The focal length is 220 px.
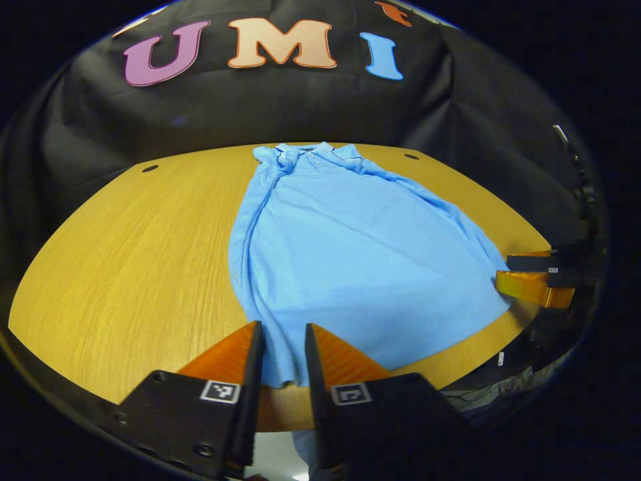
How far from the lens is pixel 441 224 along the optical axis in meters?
0.278

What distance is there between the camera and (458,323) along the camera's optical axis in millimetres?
153

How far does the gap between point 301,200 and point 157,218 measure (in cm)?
21.8

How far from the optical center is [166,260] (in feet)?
0.609

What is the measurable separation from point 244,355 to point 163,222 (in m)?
0.251

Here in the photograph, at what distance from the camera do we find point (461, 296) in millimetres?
176

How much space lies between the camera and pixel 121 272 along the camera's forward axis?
0.159m

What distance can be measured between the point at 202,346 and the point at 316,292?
10.5cm

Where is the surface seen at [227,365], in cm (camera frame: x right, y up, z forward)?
(-4.3, -7.0, 8.0)

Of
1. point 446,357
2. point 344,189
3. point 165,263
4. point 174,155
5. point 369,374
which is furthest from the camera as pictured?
point 174,155

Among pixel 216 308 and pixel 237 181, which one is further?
pixel 237 181

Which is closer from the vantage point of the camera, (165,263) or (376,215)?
(165,263)

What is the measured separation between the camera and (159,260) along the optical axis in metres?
0.184

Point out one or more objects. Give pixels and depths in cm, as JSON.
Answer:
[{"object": "wooden table", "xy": [128, 267], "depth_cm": 16.7}, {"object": "light blue polo shirt", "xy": [354, 246], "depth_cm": 22.4}]

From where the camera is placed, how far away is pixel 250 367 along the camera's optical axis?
8.2cm

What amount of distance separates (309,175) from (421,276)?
0.278 m

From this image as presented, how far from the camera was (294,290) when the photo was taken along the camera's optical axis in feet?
0.572

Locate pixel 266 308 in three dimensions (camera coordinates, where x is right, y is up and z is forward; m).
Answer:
(-0.041, -0.061, 0.157)
